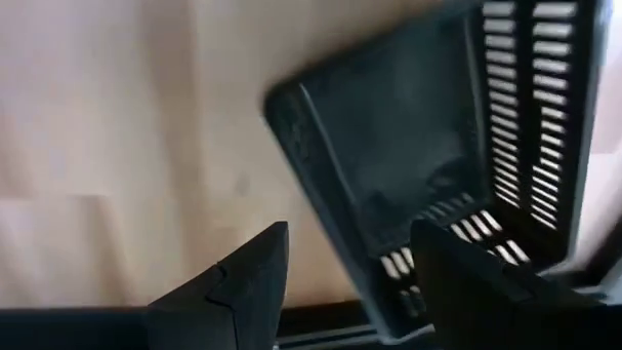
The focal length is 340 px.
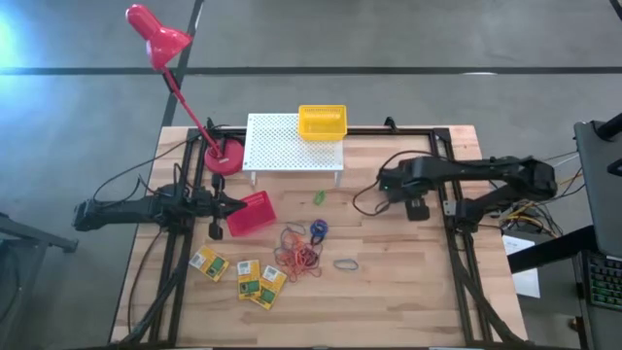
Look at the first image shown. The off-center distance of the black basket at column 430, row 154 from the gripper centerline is 4.8 cm to the right.
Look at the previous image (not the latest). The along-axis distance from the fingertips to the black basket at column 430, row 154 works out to 8.6 cm.
